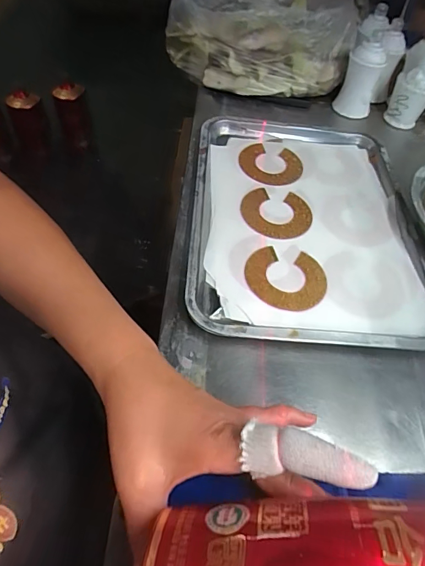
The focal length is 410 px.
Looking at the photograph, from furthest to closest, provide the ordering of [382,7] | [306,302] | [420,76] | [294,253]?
[382,7] > [420,76] > [294,253] > [306,302]

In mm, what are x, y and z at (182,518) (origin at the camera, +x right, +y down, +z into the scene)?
(-15, 123, 225)

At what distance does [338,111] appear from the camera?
64.5cm

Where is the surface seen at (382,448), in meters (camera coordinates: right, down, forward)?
(0.140, 0.134, 0.342)

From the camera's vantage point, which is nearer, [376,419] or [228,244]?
[376,419]

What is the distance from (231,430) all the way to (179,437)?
3.0 cm

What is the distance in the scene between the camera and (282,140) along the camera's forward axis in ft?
1.866

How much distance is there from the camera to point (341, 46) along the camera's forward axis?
584mm

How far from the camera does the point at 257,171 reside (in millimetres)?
523

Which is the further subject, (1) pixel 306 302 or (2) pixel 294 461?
(1) pixel 306 302

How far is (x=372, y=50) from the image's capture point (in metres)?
0.587

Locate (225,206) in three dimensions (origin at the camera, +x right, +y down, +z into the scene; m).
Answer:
(0.016, -0.091, 0.480)

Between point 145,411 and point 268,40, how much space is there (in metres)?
0.580

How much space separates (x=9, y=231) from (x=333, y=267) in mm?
313

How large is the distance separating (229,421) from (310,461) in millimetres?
52

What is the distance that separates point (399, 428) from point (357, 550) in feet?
0.618

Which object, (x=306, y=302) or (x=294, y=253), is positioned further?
(x=294, y=253)

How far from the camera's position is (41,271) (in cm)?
31.5

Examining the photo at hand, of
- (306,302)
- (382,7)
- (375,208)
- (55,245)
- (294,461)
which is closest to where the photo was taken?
(294,461)

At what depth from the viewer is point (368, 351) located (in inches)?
15.20

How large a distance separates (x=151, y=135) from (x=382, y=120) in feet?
3.008

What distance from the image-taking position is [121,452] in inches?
9.81

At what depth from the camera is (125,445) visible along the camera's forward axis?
0.250 m
